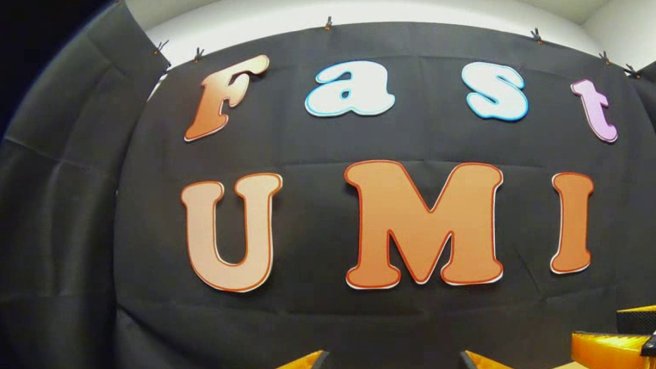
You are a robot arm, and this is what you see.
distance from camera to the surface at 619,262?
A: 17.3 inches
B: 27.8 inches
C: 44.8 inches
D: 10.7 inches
A
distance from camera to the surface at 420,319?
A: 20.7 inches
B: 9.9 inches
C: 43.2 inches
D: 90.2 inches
A
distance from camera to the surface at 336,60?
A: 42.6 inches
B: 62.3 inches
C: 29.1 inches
C
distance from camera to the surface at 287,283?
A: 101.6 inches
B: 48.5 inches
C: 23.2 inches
C
